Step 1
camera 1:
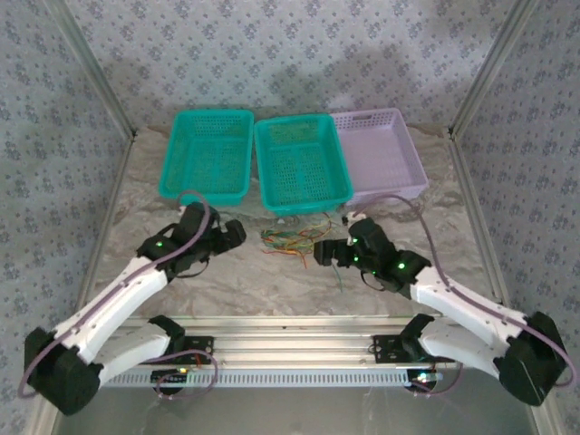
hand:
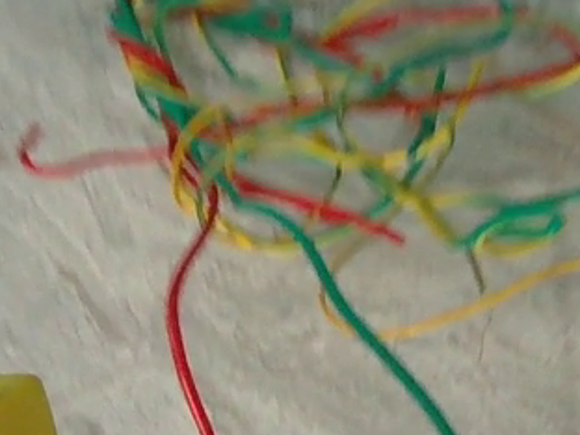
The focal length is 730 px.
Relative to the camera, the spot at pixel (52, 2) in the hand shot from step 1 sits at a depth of 34 cm.
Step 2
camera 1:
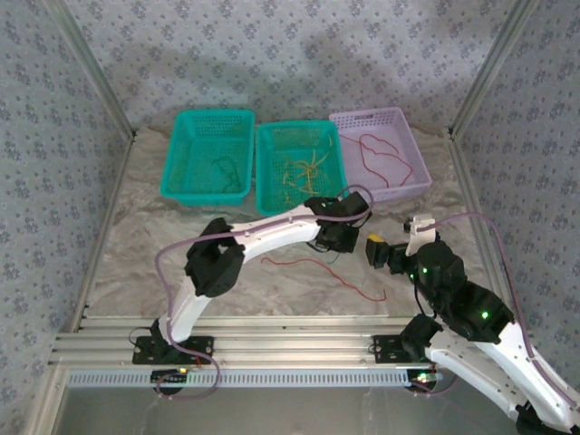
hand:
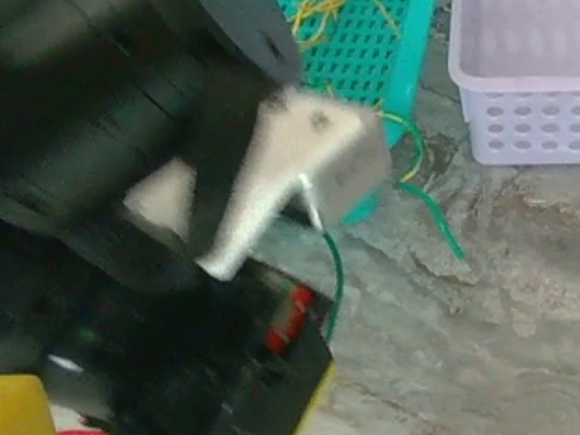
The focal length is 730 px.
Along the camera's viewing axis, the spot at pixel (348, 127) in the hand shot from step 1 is 25 cm out.
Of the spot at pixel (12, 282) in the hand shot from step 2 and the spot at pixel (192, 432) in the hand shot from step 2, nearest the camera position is the spot at pixel (12, 282) in the hand shot from step 2.
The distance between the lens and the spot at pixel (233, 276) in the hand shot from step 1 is 26 cm.
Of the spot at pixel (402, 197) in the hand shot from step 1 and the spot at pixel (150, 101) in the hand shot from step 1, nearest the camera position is the spot at pixel (402, 197) in the hand shot from step 1.
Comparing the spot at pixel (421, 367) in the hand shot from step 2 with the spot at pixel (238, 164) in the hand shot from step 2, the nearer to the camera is the spot at pixel (238, 164) in the hand shot from step 2.
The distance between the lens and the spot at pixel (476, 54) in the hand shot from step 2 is 46 cm.
